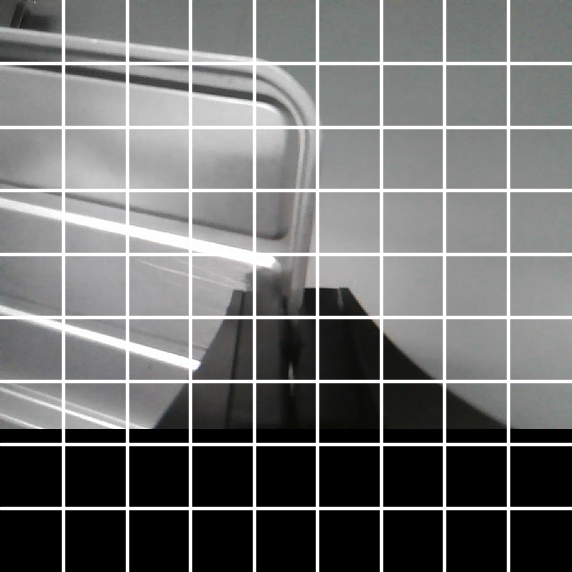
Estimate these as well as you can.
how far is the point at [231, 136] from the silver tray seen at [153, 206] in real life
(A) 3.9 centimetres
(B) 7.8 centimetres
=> (A)
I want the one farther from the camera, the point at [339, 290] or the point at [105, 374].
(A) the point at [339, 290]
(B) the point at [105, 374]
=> (B)
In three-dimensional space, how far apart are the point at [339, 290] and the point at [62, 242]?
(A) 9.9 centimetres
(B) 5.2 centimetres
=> (A)
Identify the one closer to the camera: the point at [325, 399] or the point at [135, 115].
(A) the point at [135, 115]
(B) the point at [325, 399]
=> (B)
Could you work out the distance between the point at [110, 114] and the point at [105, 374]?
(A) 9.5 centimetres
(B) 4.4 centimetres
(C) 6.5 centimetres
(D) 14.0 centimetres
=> (A)
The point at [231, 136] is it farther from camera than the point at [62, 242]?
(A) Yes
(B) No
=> (B)
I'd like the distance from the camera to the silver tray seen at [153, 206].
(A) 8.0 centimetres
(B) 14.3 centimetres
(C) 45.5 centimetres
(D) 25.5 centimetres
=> (B)
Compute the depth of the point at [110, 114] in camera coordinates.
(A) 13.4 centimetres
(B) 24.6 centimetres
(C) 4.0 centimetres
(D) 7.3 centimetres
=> (A)
